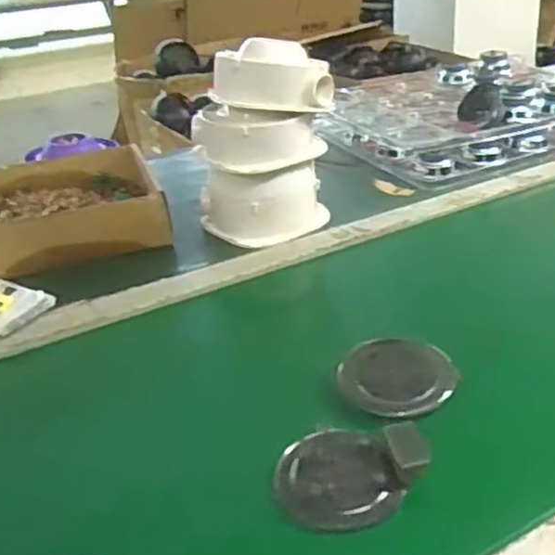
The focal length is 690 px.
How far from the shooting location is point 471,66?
119.6 centimetres

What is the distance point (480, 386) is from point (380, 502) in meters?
0.582

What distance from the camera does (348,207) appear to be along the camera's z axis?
958mm

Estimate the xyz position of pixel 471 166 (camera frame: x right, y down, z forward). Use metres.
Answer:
(0.267, -0.152, 0.928)

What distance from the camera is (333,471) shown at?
0.476 meters

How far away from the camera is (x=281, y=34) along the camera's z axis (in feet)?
9.081

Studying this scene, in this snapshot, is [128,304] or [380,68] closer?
[128,304]

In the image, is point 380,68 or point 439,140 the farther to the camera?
point 380,68

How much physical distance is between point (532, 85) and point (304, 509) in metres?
0.831

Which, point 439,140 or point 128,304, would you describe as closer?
point 128,304

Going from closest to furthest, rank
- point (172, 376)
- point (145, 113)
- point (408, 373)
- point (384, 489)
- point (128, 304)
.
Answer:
point (384, 489) → point (408, 373) → point (128, 304) → point (172, 376) → point (145, 113)

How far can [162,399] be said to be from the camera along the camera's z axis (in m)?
0.836

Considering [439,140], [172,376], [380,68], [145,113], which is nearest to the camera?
[172,376]

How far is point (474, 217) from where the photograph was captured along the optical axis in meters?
0.974

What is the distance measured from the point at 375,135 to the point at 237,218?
1.083 ft

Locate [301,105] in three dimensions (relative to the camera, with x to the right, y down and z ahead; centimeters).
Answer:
(2.6, -18.7, 74.4)

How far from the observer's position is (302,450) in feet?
1.608

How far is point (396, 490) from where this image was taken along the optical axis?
1.491 feet

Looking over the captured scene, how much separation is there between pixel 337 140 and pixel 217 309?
1.227 ft

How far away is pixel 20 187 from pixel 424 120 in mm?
566

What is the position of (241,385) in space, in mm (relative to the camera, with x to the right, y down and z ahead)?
(-44, 136, 883)

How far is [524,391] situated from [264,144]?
54.8 cm

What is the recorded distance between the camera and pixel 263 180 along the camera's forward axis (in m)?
0.767
